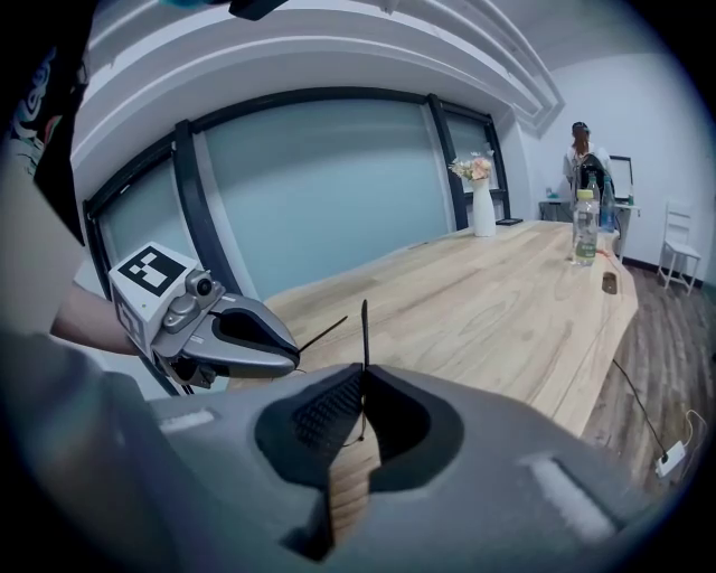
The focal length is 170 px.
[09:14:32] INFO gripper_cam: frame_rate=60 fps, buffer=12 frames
How far away from the viewer does the long wooden table located at (505, 301) sit?
24.8cm
How much greater is the camera distance to the surface at (460, 170) than to the surface at (363, 291)?
8.5cm
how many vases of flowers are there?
just one
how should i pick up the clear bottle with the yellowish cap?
grip it gently around the middle and keep it upright so the thin plastic doesn't get crushed.
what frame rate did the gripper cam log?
it logged a frame rate of 60 fps.
How far is the surface at (263, 367) from me, looking through this camera?
13.4cm
Along the viewing direction, how far away is the surface at (454, 210)?
128.8cm
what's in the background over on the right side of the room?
there's a person with long hair, a desk and a white chair.
